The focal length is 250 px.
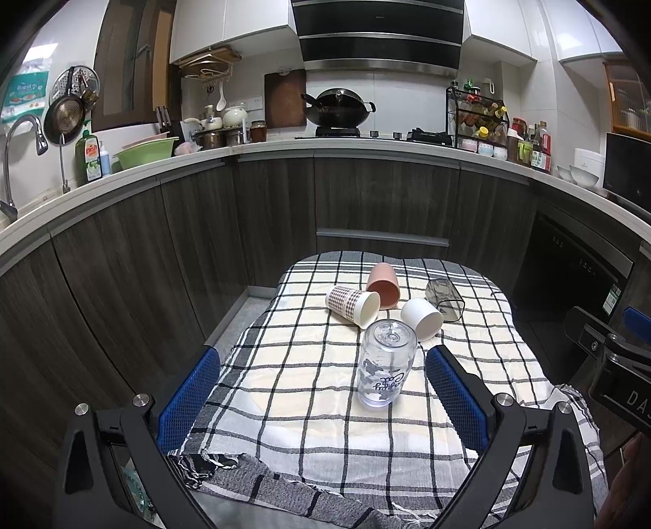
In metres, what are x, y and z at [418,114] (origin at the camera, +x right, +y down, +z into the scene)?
(0.564, -0.954, 1.171)

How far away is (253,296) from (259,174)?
0.677 m

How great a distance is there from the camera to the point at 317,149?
2.950 feet

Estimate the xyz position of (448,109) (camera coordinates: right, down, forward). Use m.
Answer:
(0.739, -0.981, 1.088)

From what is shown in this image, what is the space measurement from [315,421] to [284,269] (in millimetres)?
971

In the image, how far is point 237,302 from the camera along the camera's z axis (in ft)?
3.984

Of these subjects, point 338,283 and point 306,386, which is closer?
point 306,386

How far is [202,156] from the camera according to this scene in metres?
0.761

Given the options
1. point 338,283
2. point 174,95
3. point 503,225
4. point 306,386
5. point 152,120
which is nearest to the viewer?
point 306,386

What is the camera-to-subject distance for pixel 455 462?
22.5 cm

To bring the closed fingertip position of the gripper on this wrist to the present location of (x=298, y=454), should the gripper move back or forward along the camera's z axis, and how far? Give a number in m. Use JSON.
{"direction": "forward", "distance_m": 0.127}

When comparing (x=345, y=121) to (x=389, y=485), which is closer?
(x=389, y=485)

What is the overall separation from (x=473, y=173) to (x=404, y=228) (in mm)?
388

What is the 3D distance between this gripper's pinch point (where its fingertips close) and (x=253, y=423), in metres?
0.254

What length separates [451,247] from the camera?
38.94 inches

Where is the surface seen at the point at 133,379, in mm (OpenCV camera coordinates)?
(-564, 307, 538)

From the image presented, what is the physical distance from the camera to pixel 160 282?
670 millimetres

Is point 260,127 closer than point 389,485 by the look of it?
No

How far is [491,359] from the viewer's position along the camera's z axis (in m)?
0.372

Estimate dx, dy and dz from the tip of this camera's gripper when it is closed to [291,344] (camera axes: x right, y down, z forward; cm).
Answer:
(-5.5, 8.7, 30.6)

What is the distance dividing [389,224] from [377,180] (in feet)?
0.640

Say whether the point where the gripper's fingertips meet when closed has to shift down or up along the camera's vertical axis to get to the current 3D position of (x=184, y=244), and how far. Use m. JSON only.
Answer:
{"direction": "up", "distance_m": 0.147}

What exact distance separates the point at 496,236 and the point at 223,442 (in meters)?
1.180

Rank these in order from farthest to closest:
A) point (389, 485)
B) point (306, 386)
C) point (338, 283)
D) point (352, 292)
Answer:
point (338, 283) → point (352, 292) → point (306, 386) → point (389, 485)

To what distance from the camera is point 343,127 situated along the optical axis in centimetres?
104.7

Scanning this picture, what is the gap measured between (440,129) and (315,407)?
154.2cm

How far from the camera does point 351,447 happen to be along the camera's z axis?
267 mm
